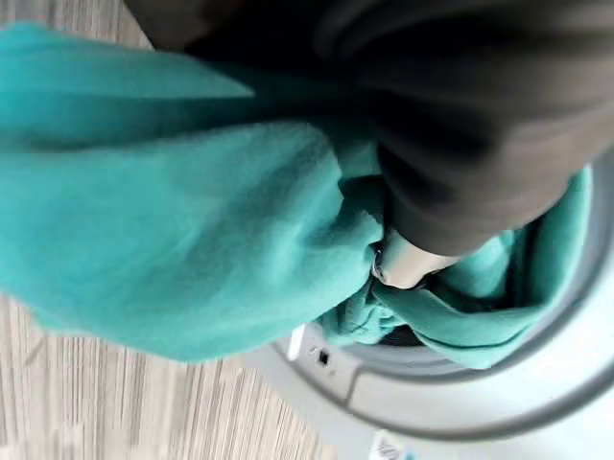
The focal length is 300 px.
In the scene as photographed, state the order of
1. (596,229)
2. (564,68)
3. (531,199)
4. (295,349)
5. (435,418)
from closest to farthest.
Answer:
(564,68) < (531,199) < (596,229) < (435,418) < (295,349)

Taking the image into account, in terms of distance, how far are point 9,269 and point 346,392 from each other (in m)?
0.28

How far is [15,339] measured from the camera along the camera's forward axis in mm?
463

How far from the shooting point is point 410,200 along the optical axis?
2.69 inches

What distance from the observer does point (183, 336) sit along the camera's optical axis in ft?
0.30

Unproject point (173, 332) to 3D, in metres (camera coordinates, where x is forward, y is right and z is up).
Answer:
(0.090, -0.042, -0.026)

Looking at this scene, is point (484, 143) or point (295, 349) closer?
point (484, 143)

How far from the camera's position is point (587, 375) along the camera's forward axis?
183 mm

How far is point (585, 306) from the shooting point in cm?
18.4

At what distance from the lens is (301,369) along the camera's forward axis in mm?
333

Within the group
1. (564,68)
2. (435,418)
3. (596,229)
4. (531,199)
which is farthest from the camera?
(435,418)

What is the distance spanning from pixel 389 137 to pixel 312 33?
1.13 inches

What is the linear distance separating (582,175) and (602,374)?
16.1cm

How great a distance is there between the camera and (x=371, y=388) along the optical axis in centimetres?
27.8

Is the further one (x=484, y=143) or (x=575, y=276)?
(x=575, y=276)

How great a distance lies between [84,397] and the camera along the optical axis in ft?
1.84

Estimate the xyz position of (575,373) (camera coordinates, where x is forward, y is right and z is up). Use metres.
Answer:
(0.187, 0.162, -0.080)

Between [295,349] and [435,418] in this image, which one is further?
[295,349]

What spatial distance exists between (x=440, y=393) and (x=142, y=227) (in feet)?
0.81

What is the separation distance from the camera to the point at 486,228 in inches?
2.79

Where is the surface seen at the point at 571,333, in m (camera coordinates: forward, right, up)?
(0.188, 0.161, -0.055)

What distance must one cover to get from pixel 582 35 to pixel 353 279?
2.69 inches

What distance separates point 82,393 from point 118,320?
2.099ft
